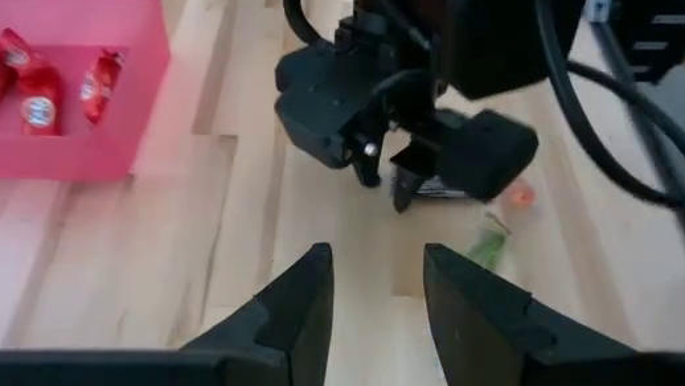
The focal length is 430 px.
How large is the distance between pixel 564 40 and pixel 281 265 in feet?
0.749

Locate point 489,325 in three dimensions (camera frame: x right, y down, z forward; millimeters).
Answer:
(24, 21, 69)

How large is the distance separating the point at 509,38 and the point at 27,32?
47.5 centimetres

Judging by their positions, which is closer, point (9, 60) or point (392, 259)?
point (392, 259)

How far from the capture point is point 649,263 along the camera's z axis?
1.050ft

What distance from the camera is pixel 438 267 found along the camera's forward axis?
9.2 cm

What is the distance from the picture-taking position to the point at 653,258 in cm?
32.2

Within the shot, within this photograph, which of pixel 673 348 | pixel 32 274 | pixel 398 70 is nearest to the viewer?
pixel 398 70

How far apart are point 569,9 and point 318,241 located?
0.221 m

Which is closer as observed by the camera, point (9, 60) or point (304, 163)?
point (304, 163)

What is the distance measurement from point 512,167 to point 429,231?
0.361 feet

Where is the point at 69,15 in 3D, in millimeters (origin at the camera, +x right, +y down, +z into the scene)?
(-268, -174, 412)

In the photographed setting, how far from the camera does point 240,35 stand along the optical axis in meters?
0.450

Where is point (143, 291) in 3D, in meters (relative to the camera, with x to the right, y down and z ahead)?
(-0.142, 0.070, 0.304)

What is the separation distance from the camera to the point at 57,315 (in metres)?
0.294

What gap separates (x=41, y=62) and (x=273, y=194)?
25.9 cm

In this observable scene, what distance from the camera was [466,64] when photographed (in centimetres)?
16.5

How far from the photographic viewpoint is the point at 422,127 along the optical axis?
0.870ft

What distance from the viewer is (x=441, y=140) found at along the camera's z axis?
0.252 m

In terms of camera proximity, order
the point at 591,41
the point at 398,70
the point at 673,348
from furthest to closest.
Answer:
the point at 591,41 > the point at 673,348 > the point at 398,70

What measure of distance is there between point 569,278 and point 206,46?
0.395 meters

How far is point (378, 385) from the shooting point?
0.275m

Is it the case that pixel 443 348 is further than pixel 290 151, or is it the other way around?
pixel 290 151
